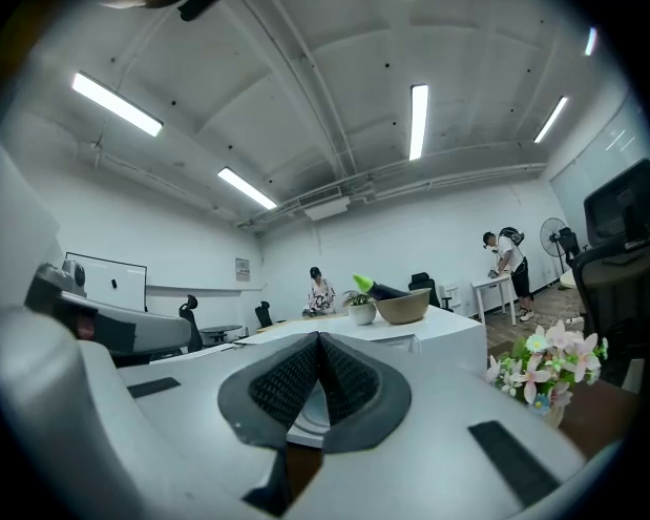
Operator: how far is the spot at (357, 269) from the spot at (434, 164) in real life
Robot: 318 centimeters.
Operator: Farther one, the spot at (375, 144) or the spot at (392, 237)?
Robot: The spot at (392, 237).
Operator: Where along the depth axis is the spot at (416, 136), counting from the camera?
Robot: 172 centimeters.
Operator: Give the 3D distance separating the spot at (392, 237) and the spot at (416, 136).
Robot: 208 centimeters.
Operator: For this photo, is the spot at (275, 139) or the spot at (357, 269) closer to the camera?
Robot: The spot at (275, 139).
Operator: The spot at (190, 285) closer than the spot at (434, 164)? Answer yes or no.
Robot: Yes.
